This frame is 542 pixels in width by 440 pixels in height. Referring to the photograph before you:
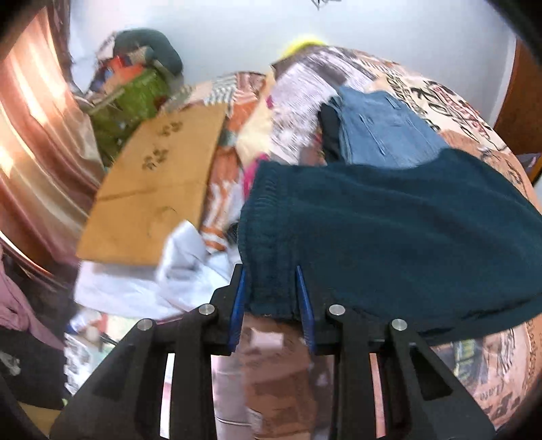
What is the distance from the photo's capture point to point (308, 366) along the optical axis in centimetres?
15.3

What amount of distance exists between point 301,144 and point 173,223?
0.275 meters

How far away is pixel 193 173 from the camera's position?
0.398 meters

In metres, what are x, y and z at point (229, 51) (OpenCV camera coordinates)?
(-0.286, -1.116, 1.039)

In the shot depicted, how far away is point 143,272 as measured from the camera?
1.226 feet

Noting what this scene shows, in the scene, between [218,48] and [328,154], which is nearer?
[328,154]

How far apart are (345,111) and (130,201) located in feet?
1.599

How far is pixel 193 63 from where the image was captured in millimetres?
1085

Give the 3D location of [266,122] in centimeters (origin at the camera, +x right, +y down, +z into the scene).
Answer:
(-1.2, -22.0, 44.4)

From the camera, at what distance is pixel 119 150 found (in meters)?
1.213

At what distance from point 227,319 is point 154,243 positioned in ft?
1.010

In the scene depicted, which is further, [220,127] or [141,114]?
[141,114]

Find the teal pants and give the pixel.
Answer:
(390, 237)

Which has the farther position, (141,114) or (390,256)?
(141,114)

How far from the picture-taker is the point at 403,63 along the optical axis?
99.4cm

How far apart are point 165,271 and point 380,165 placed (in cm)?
34.9

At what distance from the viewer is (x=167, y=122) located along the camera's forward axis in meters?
0.548

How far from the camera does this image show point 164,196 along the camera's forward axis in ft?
1.221
